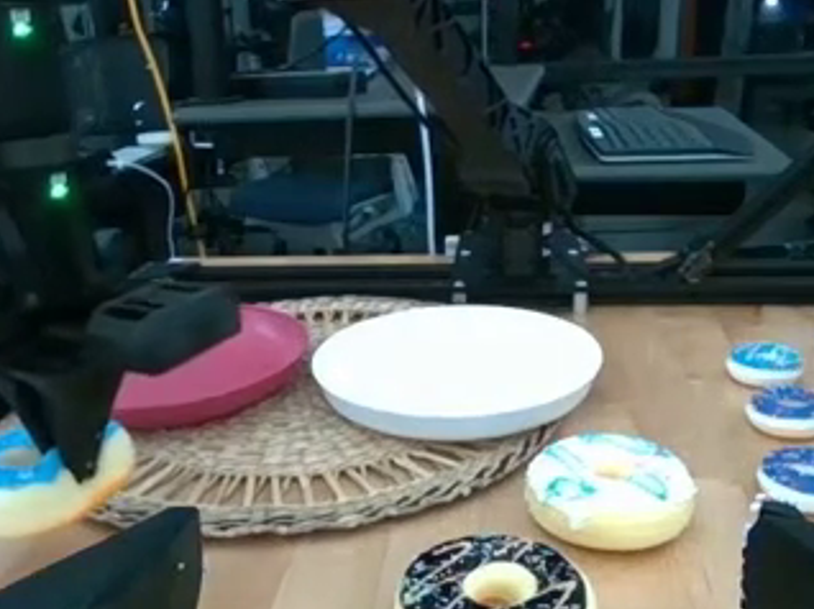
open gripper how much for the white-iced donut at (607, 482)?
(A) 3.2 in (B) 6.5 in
A
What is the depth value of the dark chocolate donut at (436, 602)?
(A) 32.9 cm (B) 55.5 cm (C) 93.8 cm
A
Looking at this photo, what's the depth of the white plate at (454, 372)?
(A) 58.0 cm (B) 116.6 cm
A
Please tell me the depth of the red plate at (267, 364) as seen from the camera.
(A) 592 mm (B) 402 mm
A
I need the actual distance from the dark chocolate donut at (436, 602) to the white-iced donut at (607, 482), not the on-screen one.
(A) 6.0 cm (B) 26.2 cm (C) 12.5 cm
C
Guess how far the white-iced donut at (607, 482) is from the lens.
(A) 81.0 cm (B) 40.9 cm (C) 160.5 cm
B
